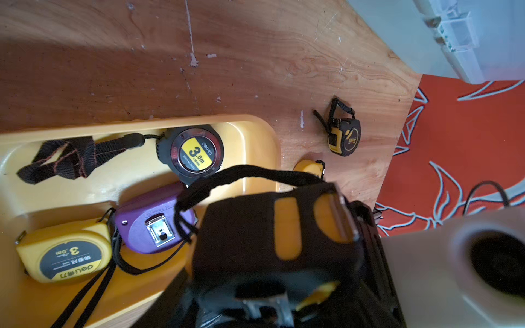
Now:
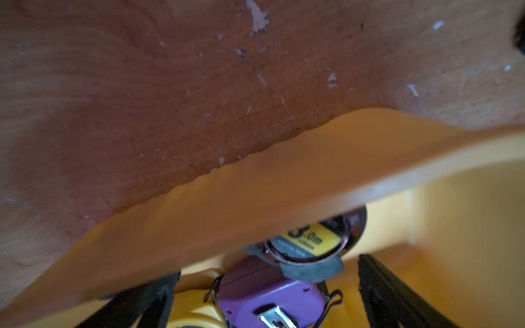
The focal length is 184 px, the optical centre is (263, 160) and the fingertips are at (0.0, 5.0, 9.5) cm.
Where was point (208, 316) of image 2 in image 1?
[97, 233]
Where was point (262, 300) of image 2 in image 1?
[156, 210]
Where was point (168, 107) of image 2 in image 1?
[130, 75]
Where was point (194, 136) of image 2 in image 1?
[138, 97]
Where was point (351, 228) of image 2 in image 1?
[216, 159]
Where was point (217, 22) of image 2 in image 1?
[175, 53]
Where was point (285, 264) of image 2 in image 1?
[184, 171]
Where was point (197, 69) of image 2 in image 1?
[157, 66]
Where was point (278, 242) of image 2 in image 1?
[183, 156]
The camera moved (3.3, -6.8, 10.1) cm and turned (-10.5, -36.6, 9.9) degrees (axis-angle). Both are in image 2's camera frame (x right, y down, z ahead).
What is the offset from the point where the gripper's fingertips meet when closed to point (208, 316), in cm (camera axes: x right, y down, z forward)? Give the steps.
Same point in image 1: (97, 233)
Lens distortion: small
Without the rotation = (97, 233) rotated by (10.5, 36.6, -9.9) degrees = (256, 194)
Shift in y = 194 - 316 = -122 px
Pixels from centre = 194 - 160 = 34 px
Depth = (focal length × move down - pixels from centre × move ahead) / shift = (184 × (-6.8) - 34 × 10.1) / (-122) = (-1251.2 - 343.4) / (-122) = -1594.6 / (-122) = 13.1 cm
Right of the camera ≈ -3.9 cm
Down from the camera ≈ 10.5 cm
From the fingertips = (right, down, depth) - fingertips = (-3.9, 10.5, 13.1) - (0.0, 5.0, 9.5) = (-3.9, 5.5, 3.6) cm
Between the fingers? no
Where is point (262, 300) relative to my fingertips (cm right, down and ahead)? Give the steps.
Same point in image 1: (156, 210)
Lens distortion: small
Without the rotation = (156, 210) rotated by (10.5, 36.6, -9.9) degrees = (290, 176)
Shift in y = 176 - 300 = -124 px
Pixels from centre = 176 - 160 = 16 px
Depth = (focal length × move down - pixels from centre × move ahead) / shift = (184 × (-6.8) - 16 × 10.1) / (-124) = (-1251.2 - 161.6) / (-124) = -1412.8 / (-124) = 11.4 cm
Right of the camera ≈ -0.1 cm
Down from the camera ≈ 8.2 cm
From the fingertips = (right, down, depth) - fingertips = (-0.1, 8.2, 11.4) - (0.0, 5.0, 9.5) = (-0.1, 3.2, 1.9) cm
Between the fingers? no
